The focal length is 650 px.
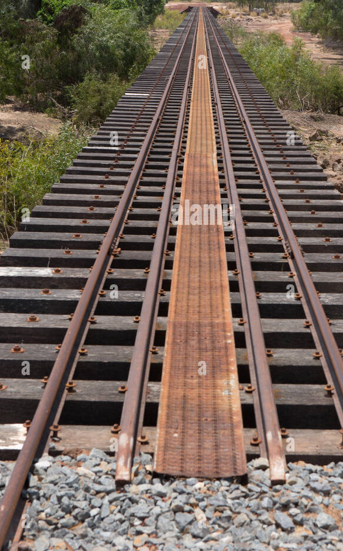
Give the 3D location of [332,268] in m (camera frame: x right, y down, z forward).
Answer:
(1.50, -0.07, 5.95)

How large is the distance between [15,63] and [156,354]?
14.5 metres

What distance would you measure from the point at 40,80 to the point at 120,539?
1980cm

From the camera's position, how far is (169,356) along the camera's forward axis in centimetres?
444

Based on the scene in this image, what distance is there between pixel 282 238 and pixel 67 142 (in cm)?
676

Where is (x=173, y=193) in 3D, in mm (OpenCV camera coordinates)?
(30, -1027, 8053)

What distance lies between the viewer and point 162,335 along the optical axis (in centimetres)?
485

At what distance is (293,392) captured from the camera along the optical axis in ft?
13.7

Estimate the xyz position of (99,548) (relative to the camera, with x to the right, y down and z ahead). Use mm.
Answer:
(-321, 1227, 2993)

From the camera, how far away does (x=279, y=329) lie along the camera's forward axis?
15.8 ft

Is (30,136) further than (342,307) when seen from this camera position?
Yes

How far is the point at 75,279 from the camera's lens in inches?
221

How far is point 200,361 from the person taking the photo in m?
4.37

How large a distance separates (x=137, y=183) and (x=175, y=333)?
402cm

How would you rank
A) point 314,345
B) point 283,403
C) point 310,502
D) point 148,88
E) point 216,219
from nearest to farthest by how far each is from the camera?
1. point 310,502
2. point 283,403
3. point 314,345
4. point 216,219
5. point 148,88

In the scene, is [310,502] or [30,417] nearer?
[310,502]

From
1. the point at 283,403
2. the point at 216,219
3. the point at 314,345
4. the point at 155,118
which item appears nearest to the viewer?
the point at 283,403

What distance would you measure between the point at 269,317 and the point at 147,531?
2.47 meters

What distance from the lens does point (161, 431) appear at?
3.75 m

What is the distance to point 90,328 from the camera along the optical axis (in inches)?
190

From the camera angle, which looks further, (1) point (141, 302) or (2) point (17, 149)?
(2) point (17, 149)

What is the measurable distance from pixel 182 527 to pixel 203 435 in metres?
0.67

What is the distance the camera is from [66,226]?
6.88m
